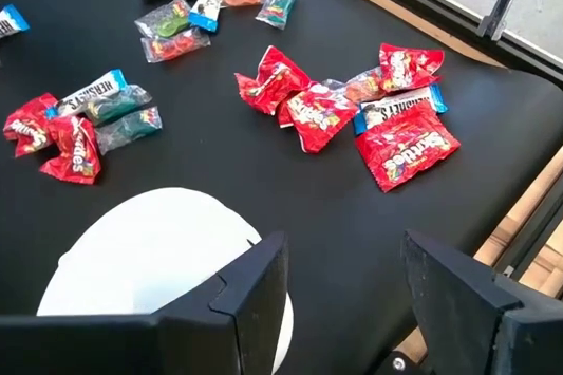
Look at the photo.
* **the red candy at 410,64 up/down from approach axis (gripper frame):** up 1.9 inches
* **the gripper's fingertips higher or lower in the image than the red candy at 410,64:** lower
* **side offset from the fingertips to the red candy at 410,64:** right 3.4 inches
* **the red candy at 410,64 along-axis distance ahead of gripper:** 11.2 inches
